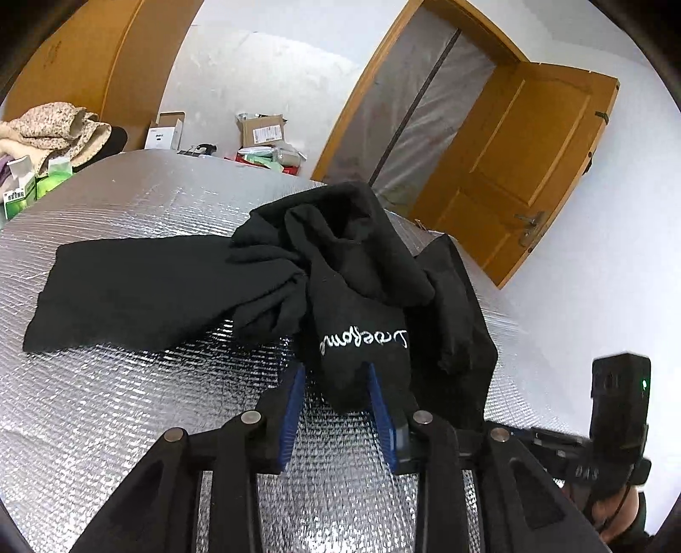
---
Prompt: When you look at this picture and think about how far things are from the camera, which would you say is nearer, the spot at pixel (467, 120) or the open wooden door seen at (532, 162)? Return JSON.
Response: {"answer": "open wooden door seen at (532, 162)"}

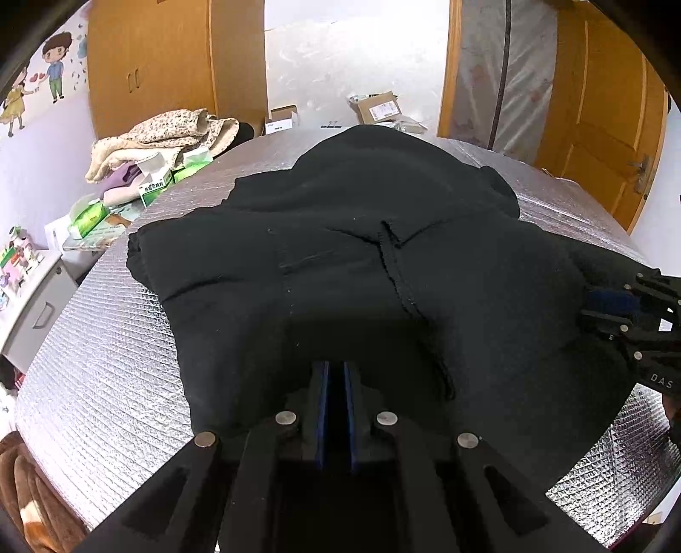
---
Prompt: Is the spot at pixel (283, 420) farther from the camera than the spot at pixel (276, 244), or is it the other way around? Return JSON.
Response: {"answer": "spot at pixel (276, 244)"}

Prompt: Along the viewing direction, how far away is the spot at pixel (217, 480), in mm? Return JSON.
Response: {"answer_mm": 53}

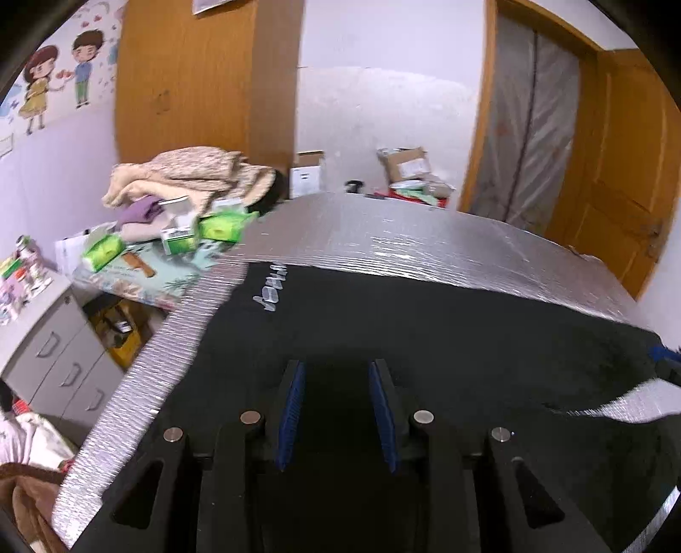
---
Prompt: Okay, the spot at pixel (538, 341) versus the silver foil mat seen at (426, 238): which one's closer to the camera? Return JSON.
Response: {"answer": "spot at pixel (538, 341)"}

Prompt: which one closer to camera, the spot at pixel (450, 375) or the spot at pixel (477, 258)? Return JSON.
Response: {"answer": "spot at pixel (450, 375)"}

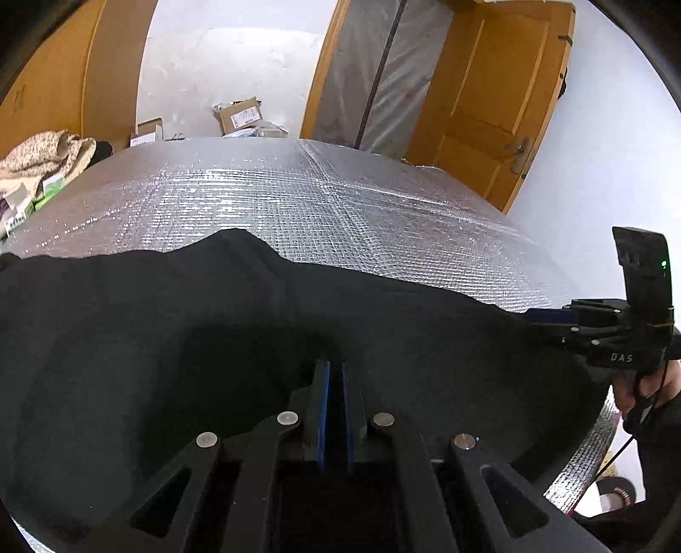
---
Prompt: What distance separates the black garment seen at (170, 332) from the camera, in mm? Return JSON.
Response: {"answer_mm": 112}

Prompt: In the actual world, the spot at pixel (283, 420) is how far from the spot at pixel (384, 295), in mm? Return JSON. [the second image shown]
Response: {"answer_mm": 88}

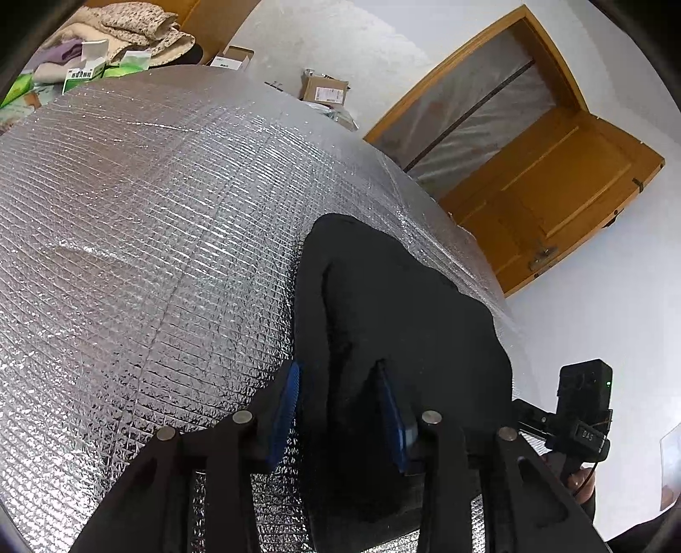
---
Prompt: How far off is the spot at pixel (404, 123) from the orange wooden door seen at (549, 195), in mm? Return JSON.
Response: {"answer_mm": 992}

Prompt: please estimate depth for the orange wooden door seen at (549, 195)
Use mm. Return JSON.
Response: {"answer_mm": 969}

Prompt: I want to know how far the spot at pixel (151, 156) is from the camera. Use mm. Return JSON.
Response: {"answer_mm": 132}

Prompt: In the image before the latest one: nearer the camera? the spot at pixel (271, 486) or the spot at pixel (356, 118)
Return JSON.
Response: {"answer": "spot at pixel (271, 486)"}

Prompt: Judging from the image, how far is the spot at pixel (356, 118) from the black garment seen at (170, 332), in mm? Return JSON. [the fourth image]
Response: {"answer_mm": 1814}

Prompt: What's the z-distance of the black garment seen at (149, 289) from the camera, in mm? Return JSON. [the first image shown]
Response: {"answer_mm": 149}

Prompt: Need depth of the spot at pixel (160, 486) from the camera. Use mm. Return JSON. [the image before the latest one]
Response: {"answer_mm": 42}

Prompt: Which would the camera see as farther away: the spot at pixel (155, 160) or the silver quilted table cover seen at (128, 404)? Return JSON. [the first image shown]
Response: {"answer": "spot at pixel (155, 160)"}

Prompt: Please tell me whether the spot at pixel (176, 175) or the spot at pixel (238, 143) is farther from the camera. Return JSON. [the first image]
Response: {"answer": "spot at pixel (238, 143)"}

